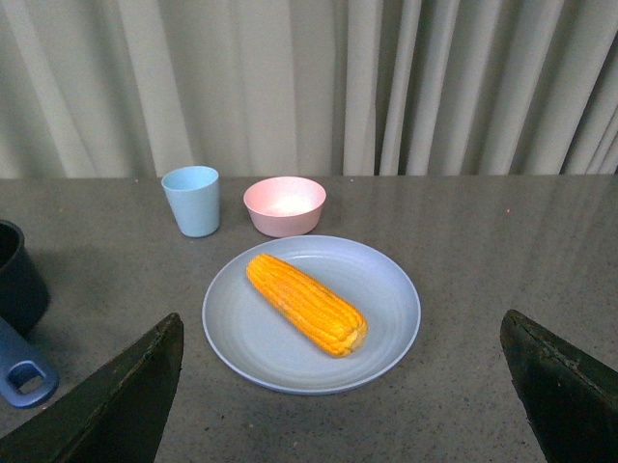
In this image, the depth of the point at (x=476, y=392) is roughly 33.8 centimetres.
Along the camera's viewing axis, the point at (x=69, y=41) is 58.0 centimetres out.
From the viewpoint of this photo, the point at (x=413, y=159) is 70.3 centimetres away.
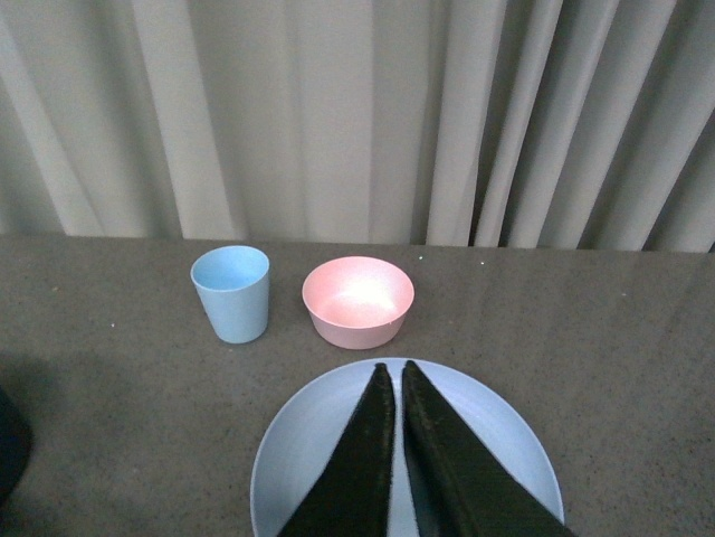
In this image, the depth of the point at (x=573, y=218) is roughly 62.3 centimetres.
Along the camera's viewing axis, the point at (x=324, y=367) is 44.4 centimetres out.
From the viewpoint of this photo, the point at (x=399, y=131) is 54.9 centimetres away.
